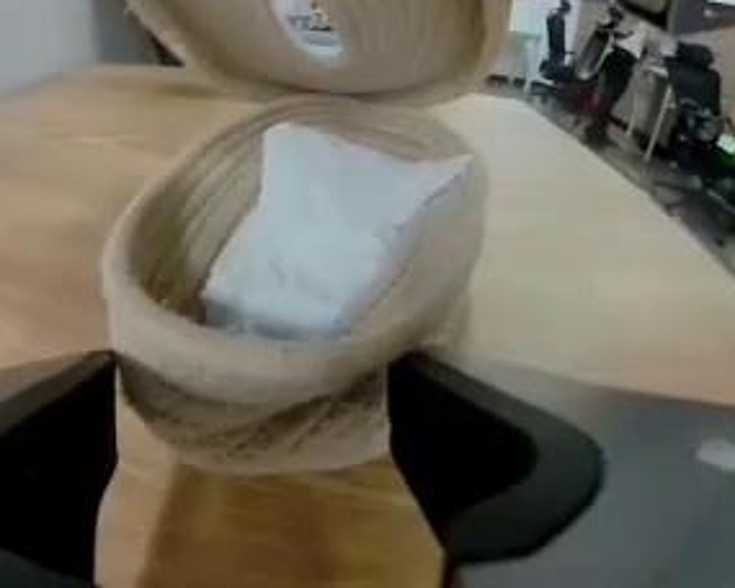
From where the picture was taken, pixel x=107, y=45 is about 22 inches away.
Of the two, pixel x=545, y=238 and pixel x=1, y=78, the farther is pixel x=1, y=78.
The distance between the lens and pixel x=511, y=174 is 14 inches.
